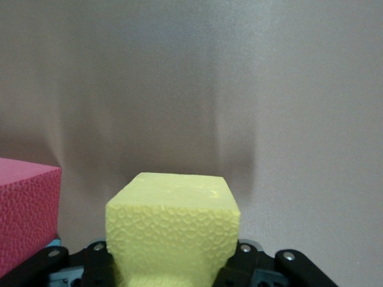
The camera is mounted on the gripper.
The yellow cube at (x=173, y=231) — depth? Around 4.0 inches
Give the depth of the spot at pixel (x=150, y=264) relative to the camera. Around 4.1 inches
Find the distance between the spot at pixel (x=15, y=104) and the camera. Around 7.0 inches
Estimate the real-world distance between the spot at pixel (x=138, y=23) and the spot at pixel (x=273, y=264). Around 6.9 inches
